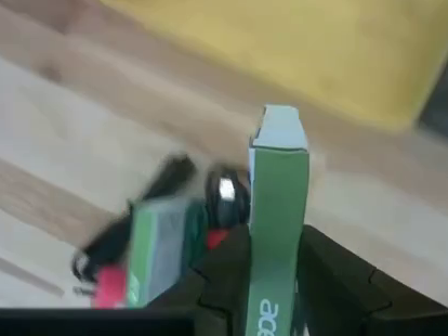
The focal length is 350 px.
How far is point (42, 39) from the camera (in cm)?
32.3
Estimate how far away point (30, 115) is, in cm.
32.9
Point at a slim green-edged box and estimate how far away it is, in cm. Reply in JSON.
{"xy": [279, 160], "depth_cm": 9.0}
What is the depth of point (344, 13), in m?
0.299
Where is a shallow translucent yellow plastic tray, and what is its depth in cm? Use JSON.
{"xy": [347, 40], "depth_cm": 30.1}
